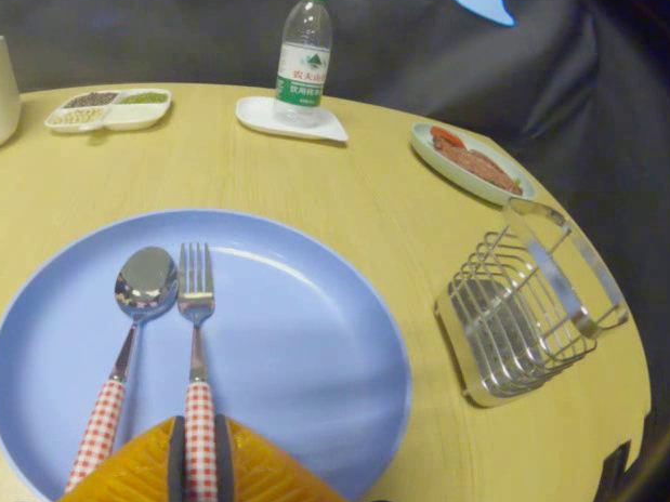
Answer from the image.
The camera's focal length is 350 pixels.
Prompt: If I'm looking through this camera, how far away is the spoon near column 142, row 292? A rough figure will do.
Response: I'd say 18 centimeters.

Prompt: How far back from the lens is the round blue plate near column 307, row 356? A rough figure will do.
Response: Roughly 19 centimeters from the viewpoint.

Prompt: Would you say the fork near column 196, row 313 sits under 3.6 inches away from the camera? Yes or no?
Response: no

